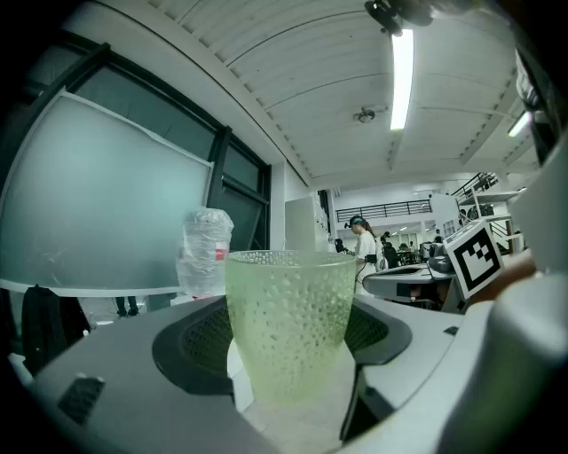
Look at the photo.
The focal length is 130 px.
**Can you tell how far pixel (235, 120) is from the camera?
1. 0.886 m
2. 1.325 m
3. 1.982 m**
2

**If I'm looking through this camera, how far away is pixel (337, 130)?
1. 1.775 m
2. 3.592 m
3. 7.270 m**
1

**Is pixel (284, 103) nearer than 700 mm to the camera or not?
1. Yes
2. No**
2

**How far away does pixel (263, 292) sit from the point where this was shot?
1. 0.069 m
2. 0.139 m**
1

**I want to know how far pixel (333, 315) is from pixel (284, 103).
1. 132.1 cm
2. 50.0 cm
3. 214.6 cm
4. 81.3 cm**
3

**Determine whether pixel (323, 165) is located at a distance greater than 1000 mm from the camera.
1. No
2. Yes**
2

